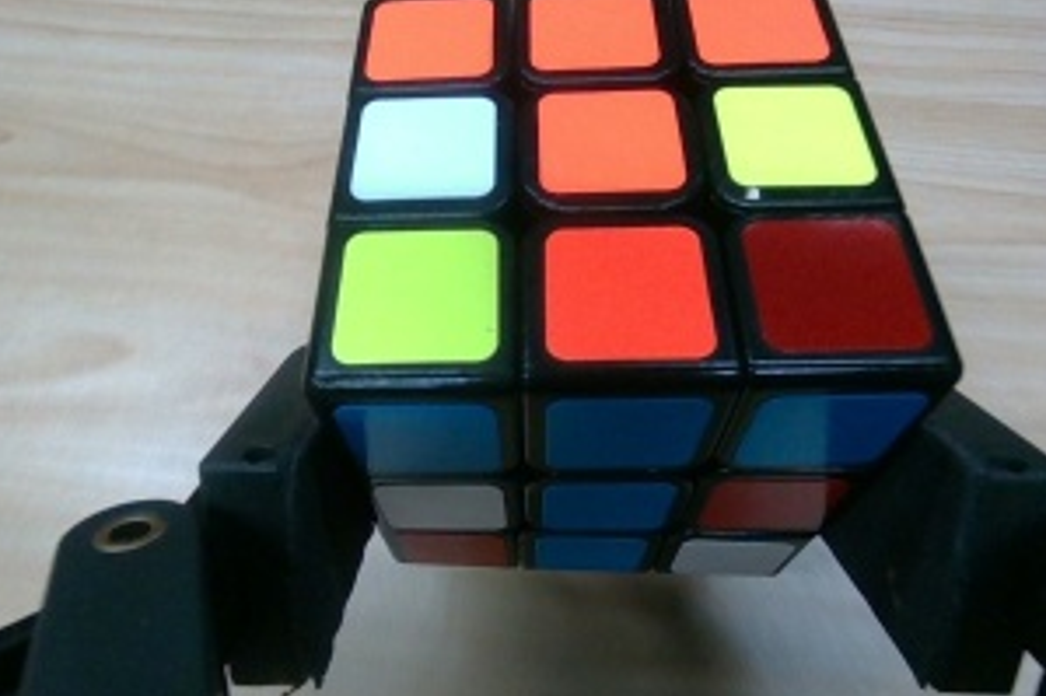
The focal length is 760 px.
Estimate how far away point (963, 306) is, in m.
0.159
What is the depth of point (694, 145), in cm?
7.2
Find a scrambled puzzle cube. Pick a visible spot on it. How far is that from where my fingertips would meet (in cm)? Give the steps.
Where the fingertips would meet: at (576, 397), depth ≈ 11.2 cm
Scrambled puzzle cube: at (617, 229), depth ≈ 6.8 cm
Ahead = object depth − fingertip depth = 6.8 − 11.2 = -4.4 cm
Right of the fingertips ≈ 0.0 cm
Down from the fingertips ≈ -1.8 cm
Distance = √(ahead² + right² + down²) = √((-4.4)² + 0.0² + (-1.8)²) = 4.8 cm
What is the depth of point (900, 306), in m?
0.063
